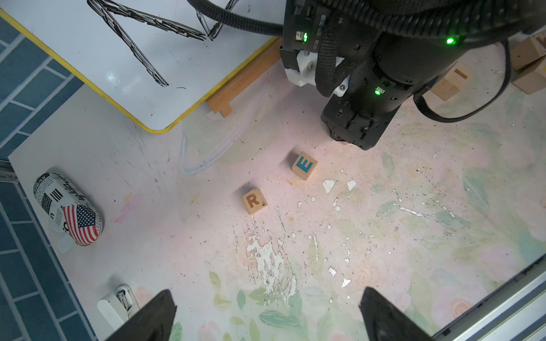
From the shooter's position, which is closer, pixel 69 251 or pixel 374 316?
pixel 374 316

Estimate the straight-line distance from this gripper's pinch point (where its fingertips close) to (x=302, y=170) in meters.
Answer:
0.211

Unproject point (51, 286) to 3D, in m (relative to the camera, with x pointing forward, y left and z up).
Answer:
(0.378, 0.428, -0.193)

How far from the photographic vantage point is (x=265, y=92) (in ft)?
1.096

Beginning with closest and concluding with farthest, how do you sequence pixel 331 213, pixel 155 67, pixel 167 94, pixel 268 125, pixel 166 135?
pixel 155 67 → pixel 167 94 → pixel 331 213 → pixel 268 125 → pixel 166 135

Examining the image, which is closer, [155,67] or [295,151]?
[155,67]

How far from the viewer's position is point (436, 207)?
0.284m

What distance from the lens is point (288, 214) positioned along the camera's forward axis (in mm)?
313

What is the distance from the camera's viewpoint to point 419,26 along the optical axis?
0.089m

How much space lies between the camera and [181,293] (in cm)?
32.9

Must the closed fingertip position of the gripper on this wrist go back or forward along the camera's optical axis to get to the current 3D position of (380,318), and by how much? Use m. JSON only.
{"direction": "back", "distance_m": 0.019}

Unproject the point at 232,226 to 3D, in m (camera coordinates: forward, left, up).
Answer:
(0.325, 0.058, -0.070)

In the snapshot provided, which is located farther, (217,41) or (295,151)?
(295,151)

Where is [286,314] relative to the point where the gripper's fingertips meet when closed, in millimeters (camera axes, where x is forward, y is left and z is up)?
(207, -31, -144)

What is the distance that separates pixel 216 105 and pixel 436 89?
334mm

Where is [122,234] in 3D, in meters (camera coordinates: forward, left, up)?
(0.353, 0.266, -0.090)

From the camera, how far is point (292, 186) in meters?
0.316

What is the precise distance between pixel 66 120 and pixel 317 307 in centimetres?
58.1

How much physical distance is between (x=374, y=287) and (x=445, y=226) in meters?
0.132

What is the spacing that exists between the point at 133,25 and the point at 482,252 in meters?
0.524

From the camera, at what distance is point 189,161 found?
345mm

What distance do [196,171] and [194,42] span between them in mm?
182

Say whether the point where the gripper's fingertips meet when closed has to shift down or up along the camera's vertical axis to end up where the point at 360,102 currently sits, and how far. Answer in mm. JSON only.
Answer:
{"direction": "up", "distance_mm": 123}

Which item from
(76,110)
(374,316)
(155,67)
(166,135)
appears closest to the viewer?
(374,316)

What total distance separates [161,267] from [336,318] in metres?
0.299

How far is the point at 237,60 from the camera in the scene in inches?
11.05

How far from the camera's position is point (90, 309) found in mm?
353
